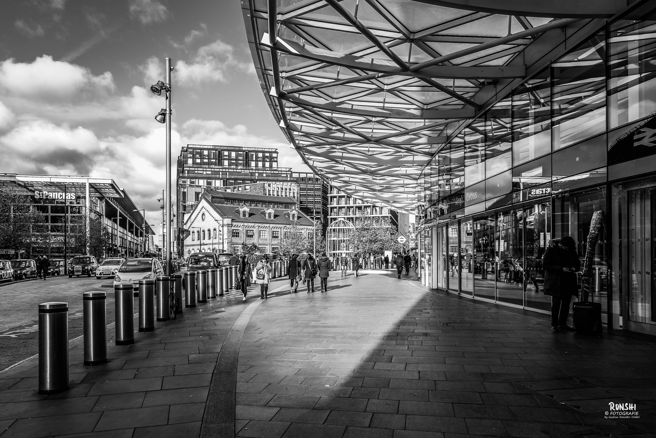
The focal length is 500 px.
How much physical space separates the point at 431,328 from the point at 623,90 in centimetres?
569

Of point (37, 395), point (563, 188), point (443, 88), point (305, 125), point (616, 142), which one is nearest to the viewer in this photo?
point (37, 395)

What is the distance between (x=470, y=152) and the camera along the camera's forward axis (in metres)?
17.4

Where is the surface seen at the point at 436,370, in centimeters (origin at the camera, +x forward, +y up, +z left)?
(638, -194, -139)

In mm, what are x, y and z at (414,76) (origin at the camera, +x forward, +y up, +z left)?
(13102, 3753, -2273)

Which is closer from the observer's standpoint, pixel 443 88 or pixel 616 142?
pixel 616 142

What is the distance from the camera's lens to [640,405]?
193 inches

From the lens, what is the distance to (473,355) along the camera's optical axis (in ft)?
23.8

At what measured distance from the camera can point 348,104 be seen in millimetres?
19469

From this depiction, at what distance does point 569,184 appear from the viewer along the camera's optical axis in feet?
35.5

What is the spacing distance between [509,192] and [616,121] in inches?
188

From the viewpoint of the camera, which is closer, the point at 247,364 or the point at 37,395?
the point at 37,395

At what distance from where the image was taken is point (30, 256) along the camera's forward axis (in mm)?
62188

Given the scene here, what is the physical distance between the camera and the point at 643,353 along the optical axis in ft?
24.0

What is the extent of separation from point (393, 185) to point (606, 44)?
26.9 m

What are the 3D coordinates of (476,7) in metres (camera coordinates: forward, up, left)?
(8.36, 3.54, -2.48)

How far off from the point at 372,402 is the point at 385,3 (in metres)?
8.78

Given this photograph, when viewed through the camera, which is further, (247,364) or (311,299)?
(311,299)

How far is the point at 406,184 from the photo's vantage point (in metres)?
36.4

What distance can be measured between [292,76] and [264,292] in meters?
7.43

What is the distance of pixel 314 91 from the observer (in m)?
17.2

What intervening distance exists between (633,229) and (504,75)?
5.42 m

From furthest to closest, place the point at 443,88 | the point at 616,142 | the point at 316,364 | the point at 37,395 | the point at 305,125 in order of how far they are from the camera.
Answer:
the point at 305,125 > the point at 443,88 > the point at 616,142 > the point at 316,364 > the point at 37,395
